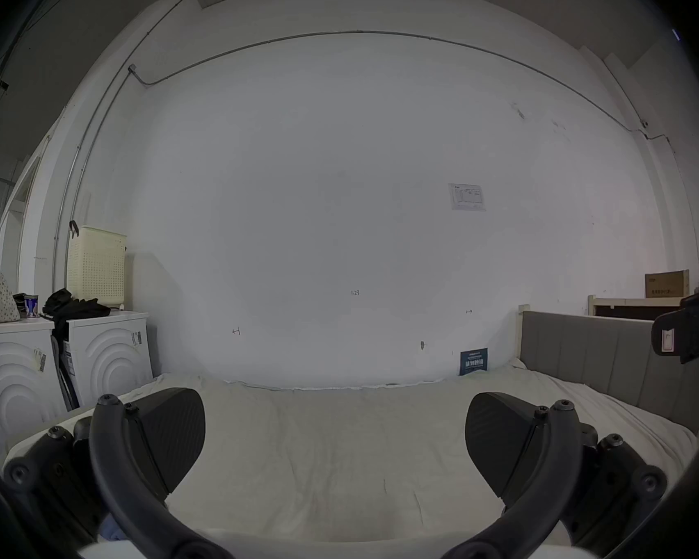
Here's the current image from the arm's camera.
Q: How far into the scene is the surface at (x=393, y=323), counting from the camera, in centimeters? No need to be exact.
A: The camera is 115 cm from the surface at (x=393, y=323).
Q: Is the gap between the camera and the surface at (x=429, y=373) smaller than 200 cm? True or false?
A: true
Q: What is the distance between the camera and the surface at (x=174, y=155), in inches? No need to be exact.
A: About 46 in from the camera.
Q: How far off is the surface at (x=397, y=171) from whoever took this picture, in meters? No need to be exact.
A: 1.18 m from the camera.
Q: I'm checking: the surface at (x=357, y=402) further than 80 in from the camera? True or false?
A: false
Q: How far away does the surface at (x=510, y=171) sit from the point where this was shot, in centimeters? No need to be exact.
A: Roughly 120 cm from the viewpoint.
